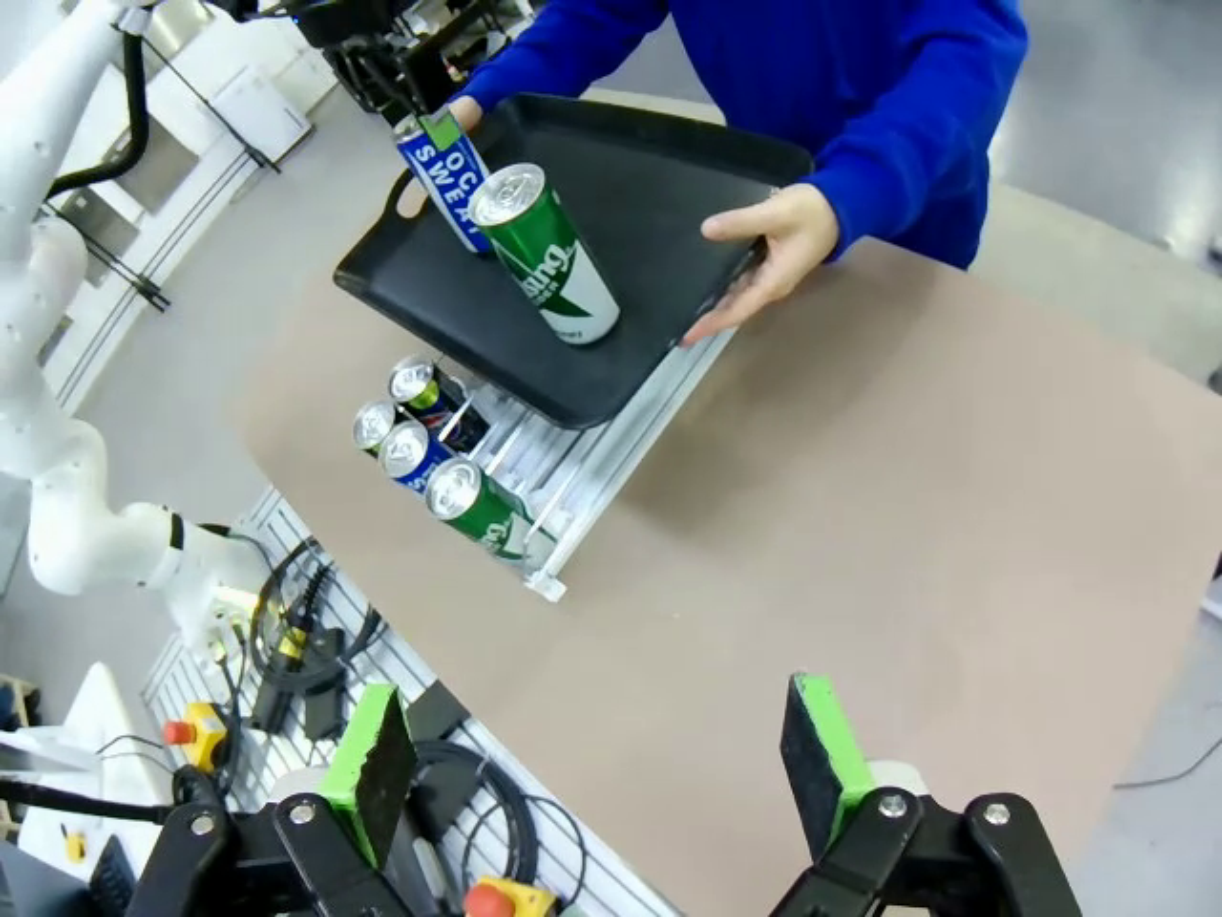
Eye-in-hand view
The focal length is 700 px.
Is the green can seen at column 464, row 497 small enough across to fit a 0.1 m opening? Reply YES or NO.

YES.

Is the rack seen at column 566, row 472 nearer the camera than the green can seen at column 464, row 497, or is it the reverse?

The green can.

